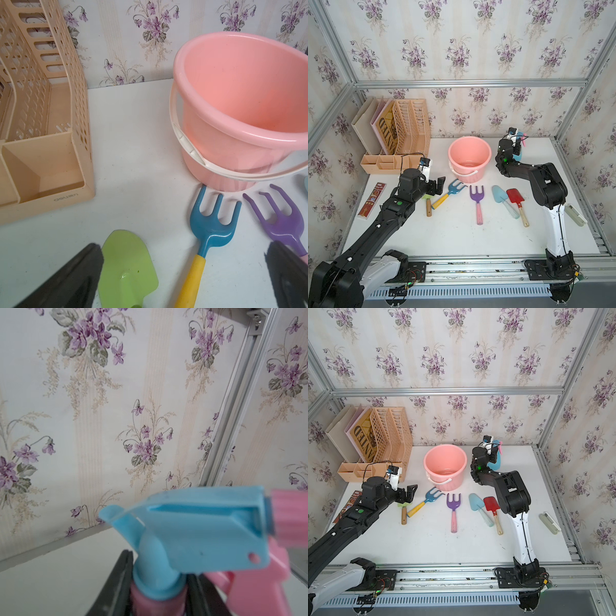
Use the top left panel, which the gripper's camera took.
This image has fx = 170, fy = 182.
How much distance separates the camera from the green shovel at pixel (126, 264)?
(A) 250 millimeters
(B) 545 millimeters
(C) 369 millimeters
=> A
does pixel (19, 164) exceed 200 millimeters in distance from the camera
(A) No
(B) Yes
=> B
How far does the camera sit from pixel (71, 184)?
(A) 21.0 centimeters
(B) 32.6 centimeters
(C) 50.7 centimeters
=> B
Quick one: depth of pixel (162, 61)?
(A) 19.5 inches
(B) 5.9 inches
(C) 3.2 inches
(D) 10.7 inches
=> A
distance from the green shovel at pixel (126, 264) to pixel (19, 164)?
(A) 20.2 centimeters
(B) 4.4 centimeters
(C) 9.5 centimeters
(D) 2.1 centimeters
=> A
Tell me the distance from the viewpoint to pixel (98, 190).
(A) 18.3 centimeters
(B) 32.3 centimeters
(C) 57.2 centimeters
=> B
